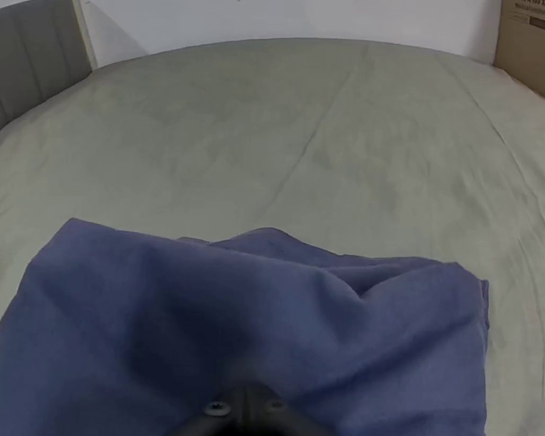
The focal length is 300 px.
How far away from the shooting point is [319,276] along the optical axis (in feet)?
0.39

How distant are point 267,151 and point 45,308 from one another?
8.53 inches

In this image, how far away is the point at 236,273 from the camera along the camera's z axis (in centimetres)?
11.4

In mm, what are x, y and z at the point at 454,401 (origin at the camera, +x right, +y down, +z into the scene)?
(77, 72, 94)

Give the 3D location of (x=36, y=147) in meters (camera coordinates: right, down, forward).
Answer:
(-0.360, -0.123, 0.369)

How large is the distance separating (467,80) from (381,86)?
0.941 feet

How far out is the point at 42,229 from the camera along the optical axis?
21.0 cm

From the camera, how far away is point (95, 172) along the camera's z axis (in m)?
0.27

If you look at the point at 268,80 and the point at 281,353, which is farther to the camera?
the point at 268,80

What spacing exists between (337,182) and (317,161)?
0.03 metres

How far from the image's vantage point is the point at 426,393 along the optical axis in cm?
9.7

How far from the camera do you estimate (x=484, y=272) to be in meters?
0.16

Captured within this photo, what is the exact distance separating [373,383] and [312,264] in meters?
0.07

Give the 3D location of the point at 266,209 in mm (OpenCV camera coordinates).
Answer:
(-4, -6, 208)

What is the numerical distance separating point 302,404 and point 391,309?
52mm

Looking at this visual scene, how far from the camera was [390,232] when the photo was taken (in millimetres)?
186

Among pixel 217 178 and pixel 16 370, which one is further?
pixel 217 178

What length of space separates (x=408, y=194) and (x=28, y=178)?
15.98 inches

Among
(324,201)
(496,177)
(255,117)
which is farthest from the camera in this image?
(255,117)

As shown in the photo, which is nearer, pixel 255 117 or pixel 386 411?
pixel 386 411

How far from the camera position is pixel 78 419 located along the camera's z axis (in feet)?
0.27

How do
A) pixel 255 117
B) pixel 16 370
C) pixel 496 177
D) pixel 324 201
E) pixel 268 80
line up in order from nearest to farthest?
pixel 16 370
pixel 324 201
pixel 496 177
pixel 255 117
pixel 268 80

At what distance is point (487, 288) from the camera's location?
0.480 feet
